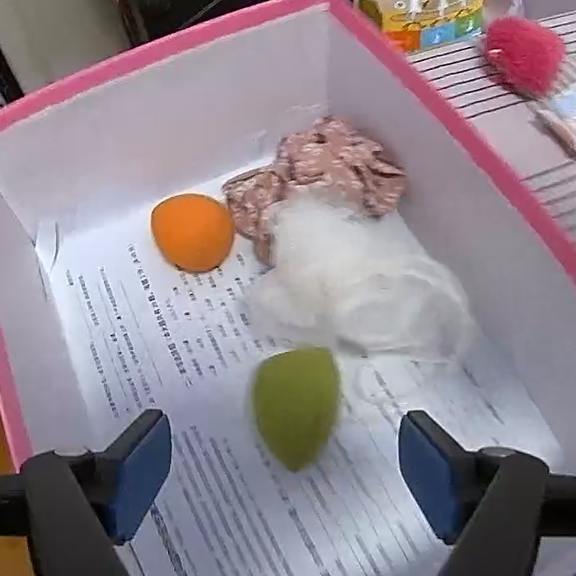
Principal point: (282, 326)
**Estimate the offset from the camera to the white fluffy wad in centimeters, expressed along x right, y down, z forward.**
(3.4, -0.2, 26.3)

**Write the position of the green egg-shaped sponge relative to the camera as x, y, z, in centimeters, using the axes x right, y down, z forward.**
(0.8, 5.4, 26.0)

